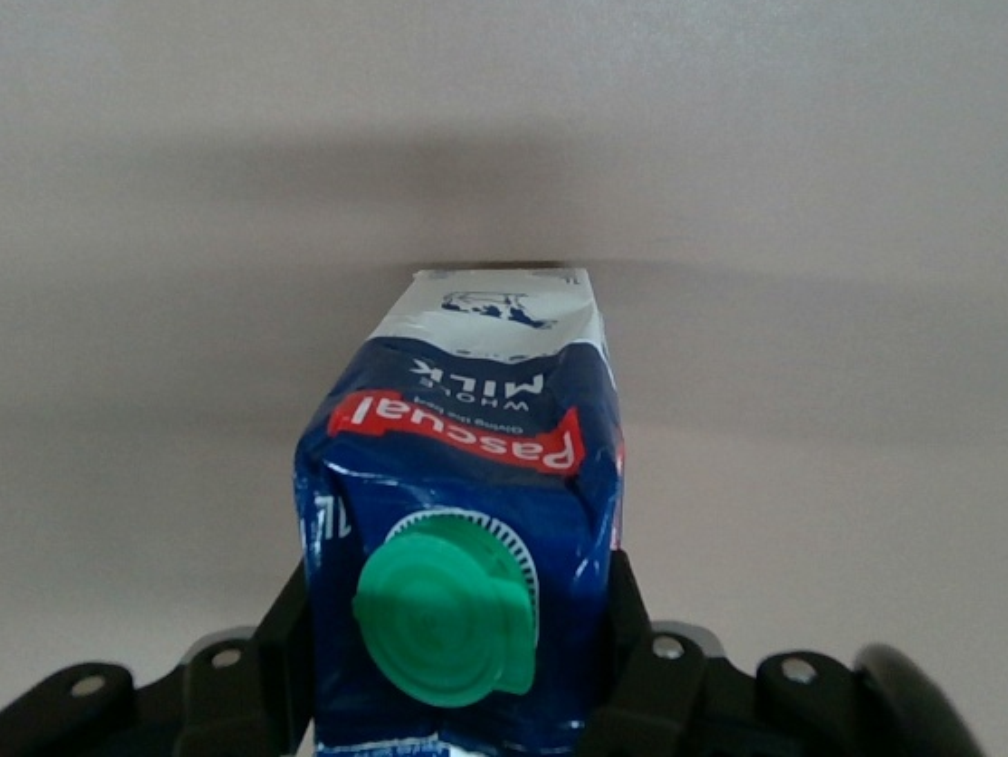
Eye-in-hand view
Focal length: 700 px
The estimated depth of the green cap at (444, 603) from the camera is 124 mm.
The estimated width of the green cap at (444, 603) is 32 mm.
